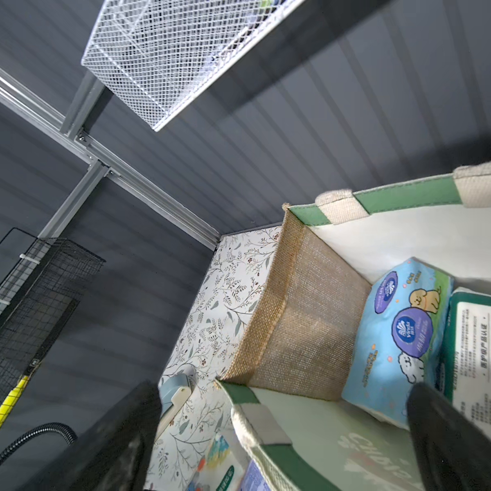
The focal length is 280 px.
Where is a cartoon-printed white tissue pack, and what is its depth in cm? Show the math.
Position in the image: (406, 309)
Endpoints: (358, 330), (439, 350)
Size in pixels = sqrt((439 - 358)^2 + (350 - 330)^2) = 83 px
True size ≈ 7.8 cm
Distance from the camera = focal length * true size / size in pixels = 280 * 7.8 / 83 = 26.3 cm
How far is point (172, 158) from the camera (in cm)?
65.0
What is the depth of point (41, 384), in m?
0.60
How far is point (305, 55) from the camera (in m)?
0.37
